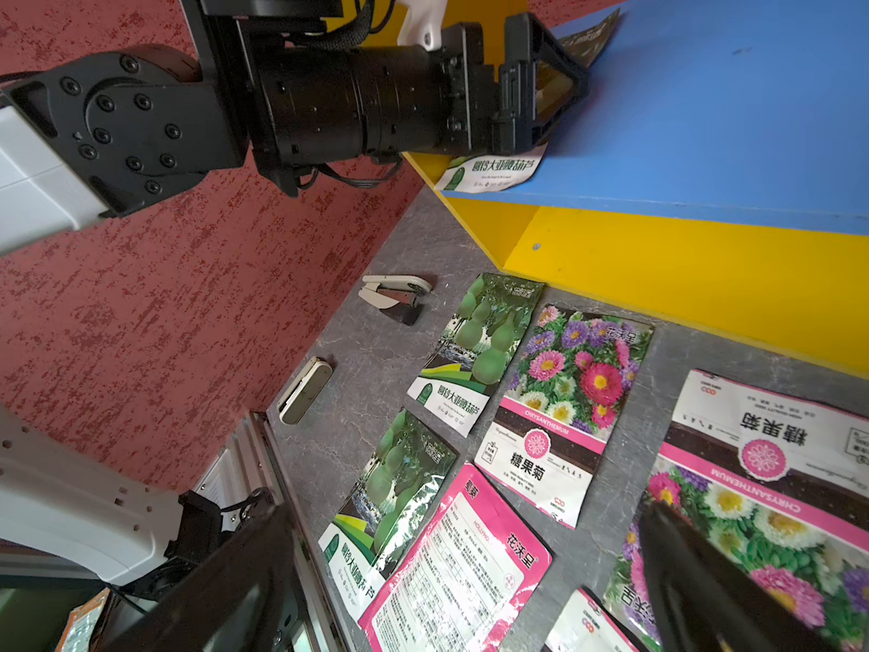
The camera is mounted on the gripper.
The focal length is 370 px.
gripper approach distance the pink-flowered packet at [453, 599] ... 11.6 cm
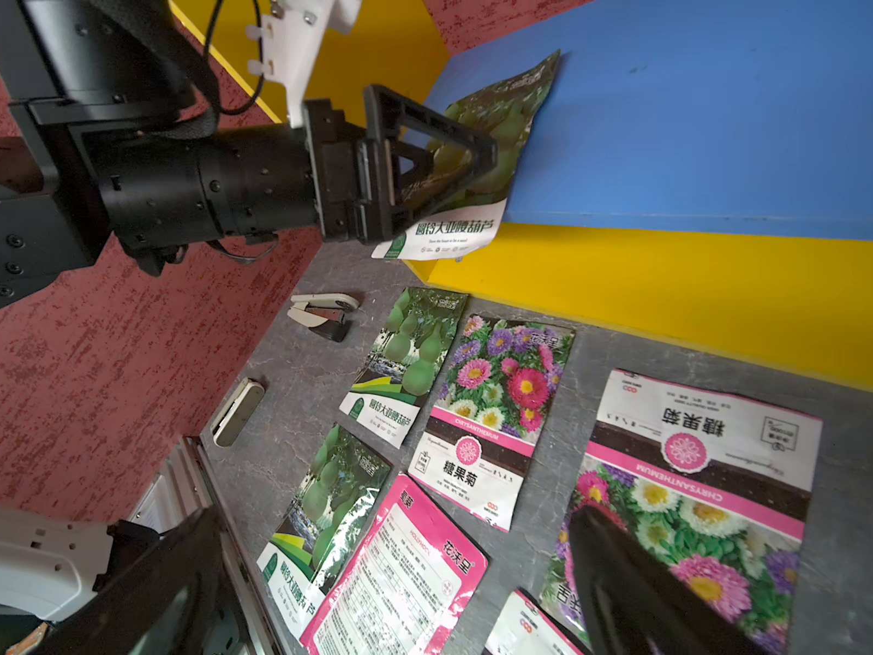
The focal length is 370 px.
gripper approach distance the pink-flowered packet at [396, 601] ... 11.9 cm
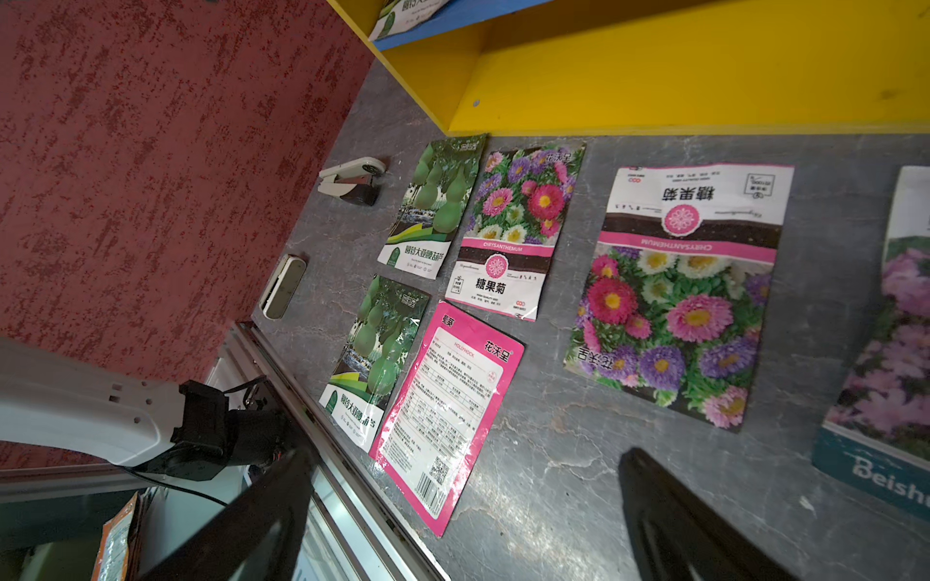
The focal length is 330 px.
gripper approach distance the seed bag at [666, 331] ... 13.3 cm
